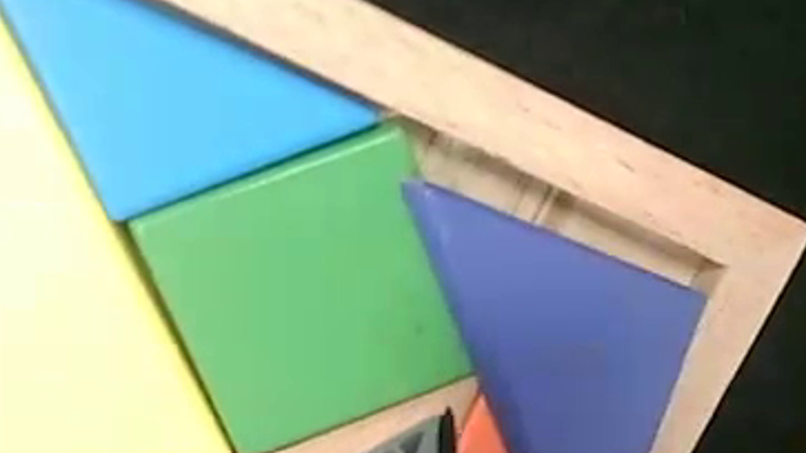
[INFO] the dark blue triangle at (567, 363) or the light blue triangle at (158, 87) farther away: The dark blue triangle.
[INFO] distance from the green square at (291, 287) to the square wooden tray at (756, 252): 6.2 cm.
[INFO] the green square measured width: 3.3 cm.
